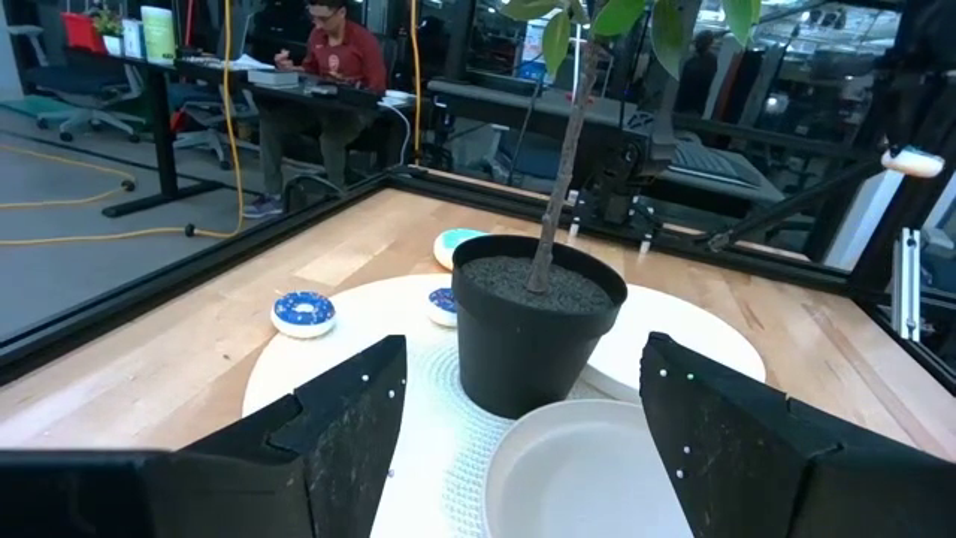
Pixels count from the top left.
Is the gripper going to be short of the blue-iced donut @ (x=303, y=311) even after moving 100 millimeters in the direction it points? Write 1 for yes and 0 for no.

1

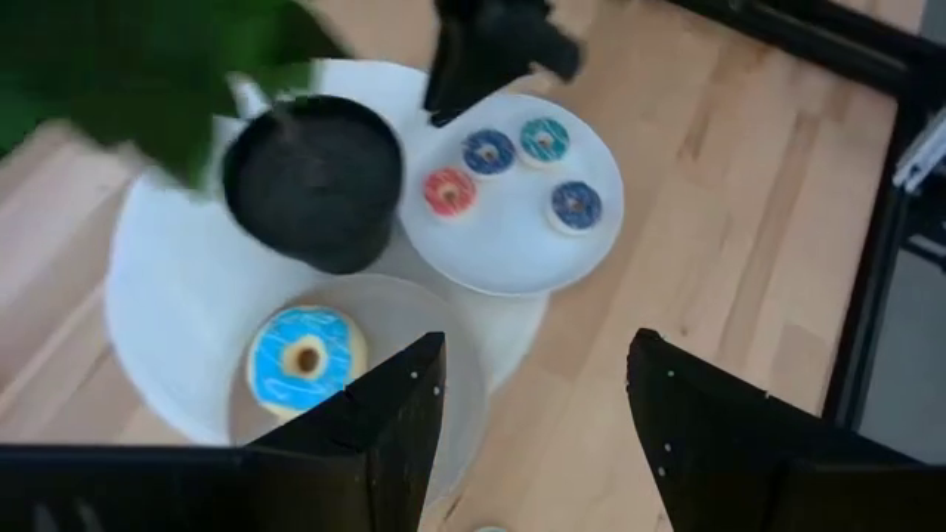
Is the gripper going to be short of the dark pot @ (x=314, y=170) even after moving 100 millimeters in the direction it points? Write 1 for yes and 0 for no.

1

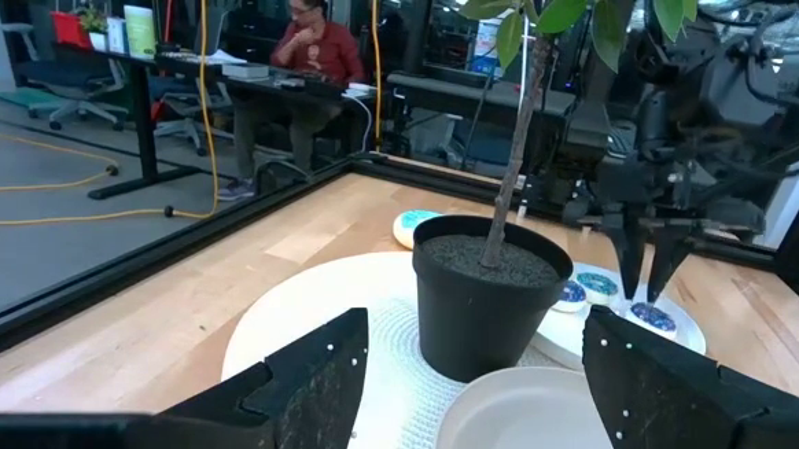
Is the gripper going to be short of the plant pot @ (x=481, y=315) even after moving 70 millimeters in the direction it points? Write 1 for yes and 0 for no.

1

